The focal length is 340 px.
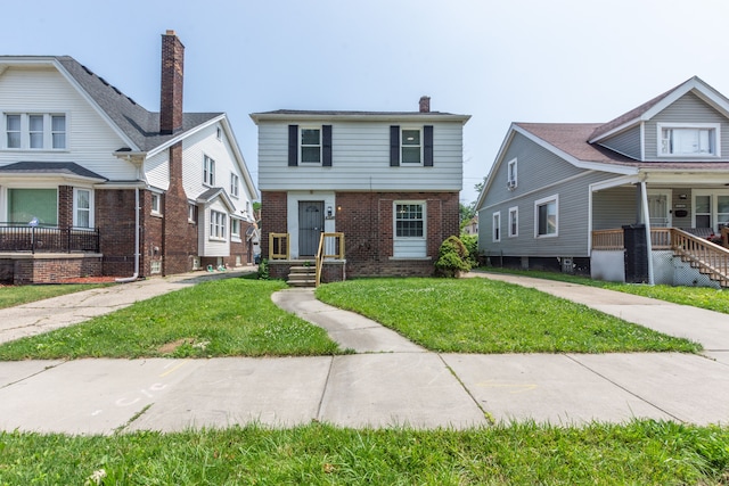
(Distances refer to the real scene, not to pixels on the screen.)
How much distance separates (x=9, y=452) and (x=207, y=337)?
2444 millimetres

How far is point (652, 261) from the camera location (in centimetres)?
1004

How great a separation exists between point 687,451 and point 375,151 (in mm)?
11382

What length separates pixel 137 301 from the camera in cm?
734

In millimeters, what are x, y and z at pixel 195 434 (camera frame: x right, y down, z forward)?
(-1118, 1265, 2242)

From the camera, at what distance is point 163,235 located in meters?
13.5

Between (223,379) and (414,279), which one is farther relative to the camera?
(414,279)

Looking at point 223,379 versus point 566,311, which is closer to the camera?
point 223,379

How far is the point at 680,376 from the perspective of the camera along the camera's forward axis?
3252 millimetres

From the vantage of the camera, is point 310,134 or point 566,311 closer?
point 566,311

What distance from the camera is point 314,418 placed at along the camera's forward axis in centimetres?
250

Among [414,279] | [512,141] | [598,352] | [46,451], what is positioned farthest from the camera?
[512,141]

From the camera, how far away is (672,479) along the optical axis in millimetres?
1825

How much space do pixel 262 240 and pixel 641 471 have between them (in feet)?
37.2

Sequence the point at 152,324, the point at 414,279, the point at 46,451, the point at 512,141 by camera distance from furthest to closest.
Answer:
the point at 512,141, the point at 414,279, the point at 152,324, the point at 46,451

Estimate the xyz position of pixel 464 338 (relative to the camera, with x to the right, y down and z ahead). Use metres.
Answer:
(1.27, 1.22, 4.33)

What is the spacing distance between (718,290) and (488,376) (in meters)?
9.55

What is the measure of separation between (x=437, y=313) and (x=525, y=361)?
76.7 inches

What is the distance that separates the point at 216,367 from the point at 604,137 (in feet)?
54.1

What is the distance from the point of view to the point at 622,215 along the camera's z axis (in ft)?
41.6

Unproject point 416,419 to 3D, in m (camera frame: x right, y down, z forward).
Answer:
(0.38, 1.28, 2.46)

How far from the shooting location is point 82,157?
12.4 meters

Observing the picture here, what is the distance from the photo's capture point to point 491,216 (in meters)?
21.0
